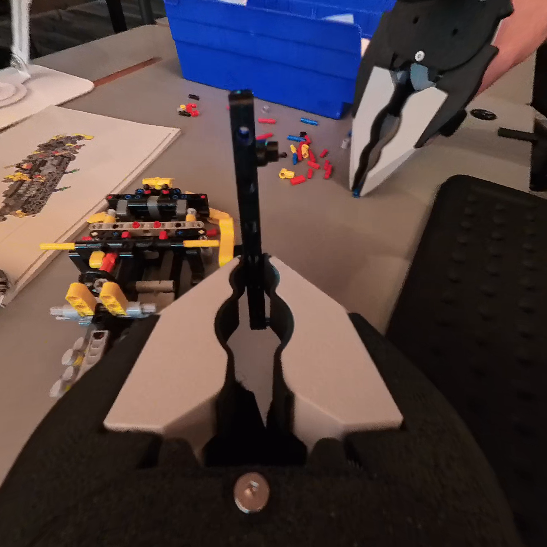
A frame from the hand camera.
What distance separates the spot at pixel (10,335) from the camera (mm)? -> Roughly 191 millimeters.
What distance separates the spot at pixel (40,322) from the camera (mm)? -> Roughly 198 millimeters.
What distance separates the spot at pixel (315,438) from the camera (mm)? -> Roughly 69 millimeters.
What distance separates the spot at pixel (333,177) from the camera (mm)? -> Roughly 330 millimeters.
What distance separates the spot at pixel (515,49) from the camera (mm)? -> Roughly 240 millimeters.
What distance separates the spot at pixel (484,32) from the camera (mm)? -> Roughly 209 millimeters.
